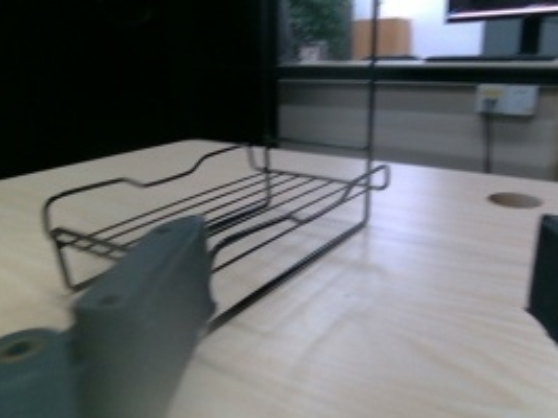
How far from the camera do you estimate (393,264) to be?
30.4cm

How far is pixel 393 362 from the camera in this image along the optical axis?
0.21 metres

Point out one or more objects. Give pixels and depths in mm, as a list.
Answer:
- rack [214, 207]: 432 mm

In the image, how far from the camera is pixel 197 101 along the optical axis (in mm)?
1419

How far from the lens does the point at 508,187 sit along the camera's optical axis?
1.456ft

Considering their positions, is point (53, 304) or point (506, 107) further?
point (506, 107)

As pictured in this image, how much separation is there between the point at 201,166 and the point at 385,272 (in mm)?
369

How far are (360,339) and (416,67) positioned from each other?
50.24 inches

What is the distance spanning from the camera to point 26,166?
3.737 feet

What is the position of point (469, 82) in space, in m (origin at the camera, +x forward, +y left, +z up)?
(1.267, -0.554, 0.369)

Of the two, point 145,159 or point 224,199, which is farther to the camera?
point 145,159

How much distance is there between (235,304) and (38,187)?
38.4cm

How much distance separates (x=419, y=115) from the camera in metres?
1.44

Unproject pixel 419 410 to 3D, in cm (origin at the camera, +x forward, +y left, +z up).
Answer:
(17.9, -5.7, -8.3)

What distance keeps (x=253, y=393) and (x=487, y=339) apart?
0.387 ft

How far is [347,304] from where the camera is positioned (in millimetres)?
260

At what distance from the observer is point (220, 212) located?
42.6 cm

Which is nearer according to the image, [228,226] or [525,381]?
[525,381]
